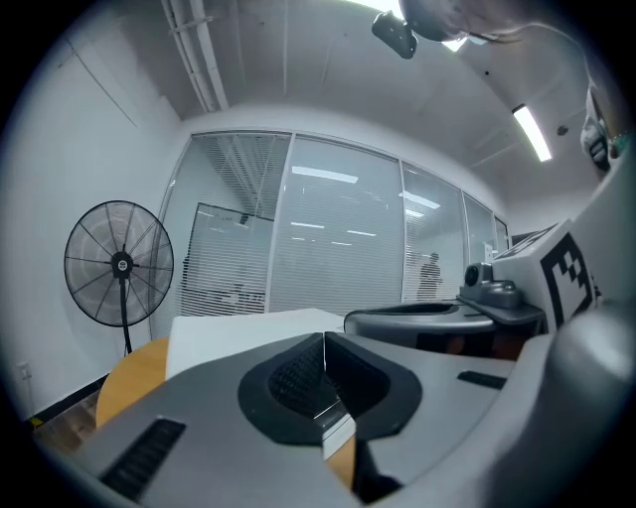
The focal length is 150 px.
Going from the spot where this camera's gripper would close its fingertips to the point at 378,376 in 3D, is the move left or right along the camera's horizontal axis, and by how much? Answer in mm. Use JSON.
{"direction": "right", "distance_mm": 22}

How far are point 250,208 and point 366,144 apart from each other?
1.248 m

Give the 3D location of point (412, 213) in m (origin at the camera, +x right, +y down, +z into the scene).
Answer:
(0.889, -0.387, 1.252)

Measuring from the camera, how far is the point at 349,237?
3.699 feet

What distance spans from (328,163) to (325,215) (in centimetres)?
49.8

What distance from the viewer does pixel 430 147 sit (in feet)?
4.634

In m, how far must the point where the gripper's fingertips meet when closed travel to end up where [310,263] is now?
0.956

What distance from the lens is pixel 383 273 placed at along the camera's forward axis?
114.4cm

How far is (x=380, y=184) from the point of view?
48.29 inches

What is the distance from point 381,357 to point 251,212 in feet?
3.922

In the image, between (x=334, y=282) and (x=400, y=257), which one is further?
(x=400, y=257)

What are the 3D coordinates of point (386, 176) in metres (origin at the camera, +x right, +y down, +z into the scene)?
(0.636, -0.745, 1.249)

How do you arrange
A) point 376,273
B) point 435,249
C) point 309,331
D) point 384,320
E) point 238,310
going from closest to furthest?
point 384,320 → point 309,331 → point 238,310 → point 376,273 → point 435,249

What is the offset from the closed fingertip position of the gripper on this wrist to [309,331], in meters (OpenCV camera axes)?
(-0.027, 0.113, 0.192)

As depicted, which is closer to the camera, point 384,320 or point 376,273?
point 384,320

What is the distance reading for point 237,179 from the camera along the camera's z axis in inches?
42.18

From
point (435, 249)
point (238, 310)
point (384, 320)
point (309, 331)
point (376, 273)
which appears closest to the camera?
point (384, 320)

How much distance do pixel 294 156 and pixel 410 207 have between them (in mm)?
1154

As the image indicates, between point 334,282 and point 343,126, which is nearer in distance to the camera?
point 334,282

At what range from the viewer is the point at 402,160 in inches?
51.08

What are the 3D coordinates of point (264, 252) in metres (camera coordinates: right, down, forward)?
(-0.389, -0.016, 1.048)

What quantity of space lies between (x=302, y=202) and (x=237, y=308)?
93.0cm

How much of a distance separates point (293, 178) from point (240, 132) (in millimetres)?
767

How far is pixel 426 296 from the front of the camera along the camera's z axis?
119.7 centimetres

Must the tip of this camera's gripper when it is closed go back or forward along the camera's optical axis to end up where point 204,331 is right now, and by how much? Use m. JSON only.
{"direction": "forward", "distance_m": 0.106}

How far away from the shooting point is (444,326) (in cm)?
7.0

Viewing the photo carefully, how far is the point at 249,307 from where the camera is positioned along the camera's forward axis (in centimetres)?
100.3
